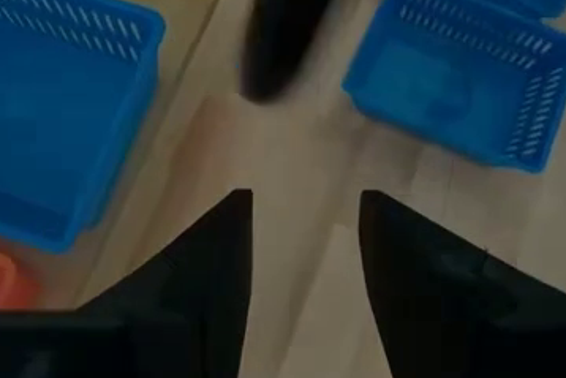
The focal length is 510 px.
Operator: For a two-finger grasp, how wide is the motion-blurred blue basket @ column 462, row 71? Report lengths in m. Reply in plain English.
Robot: Measured across, the motion-blurred blue basket @ column 462, row 71 comes to 0.153 metres.
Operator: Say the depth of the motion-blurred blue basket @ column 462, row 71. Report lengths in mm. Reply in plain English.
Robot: In this image, the depth of the motion-blurred blue basket @ column 462, row 71 is roughly 433 millimetres.
